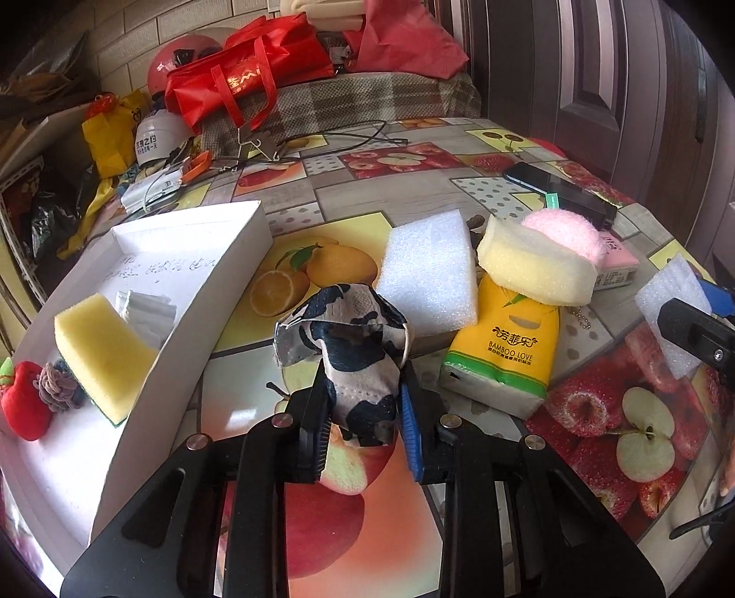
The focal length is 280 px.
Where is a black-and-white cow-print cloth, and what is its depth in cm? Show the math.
Position in the image: (361, 337)
Opposite edges: (304, 302), (396, 397)
Size in the image = sqrt((396 - 304)^2 + (397 - 302)^2) = 132 px
Actual size: about 4.7 cm
Distance from the camera = focal length * actual size / size in the image = 280 * 4.7 / 132 = 10.0 cm
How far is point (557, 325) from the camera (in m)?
0.12
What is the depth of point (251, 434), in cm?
7.0
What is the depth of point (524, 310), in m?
0.13
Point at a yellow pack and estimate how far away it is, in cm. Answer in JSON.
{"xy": [499, 362], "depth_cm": 11.4}
